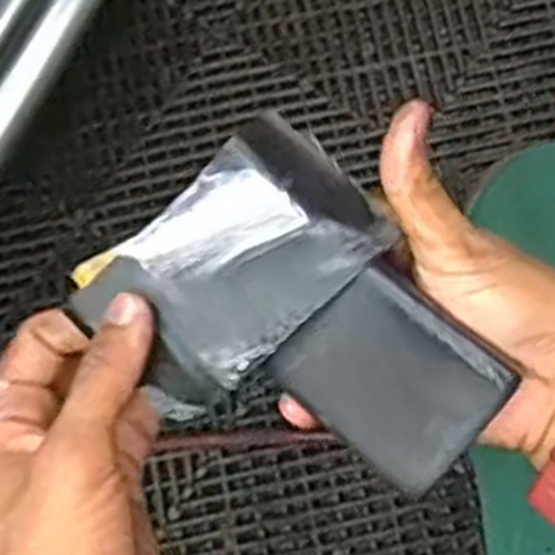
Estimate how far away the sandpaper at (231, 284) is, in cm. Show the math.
Endpoints: (147, 391), (365, 194)
Physical size: about 11.2 cm
Size in the image = sqrt((365 - 147)^2 + (391 - 194)^2) = 294 px
Focal length: about 1090 px
Depth = focal length * physical size / size in the image = 1090 * 11.2 / 294 = 41.5 cm
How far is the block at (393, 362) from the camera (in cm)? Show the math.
Endpoints: (320, 308), (474, 442)
Physical size: about 7.8 cm
Size in the image = sqrt((474 - 320)^2 + (442 - 308)^2) = 204 px
Depth = focal length * physical size / size in the image = 1090 * 7.8 / 204 = 41.7 cm
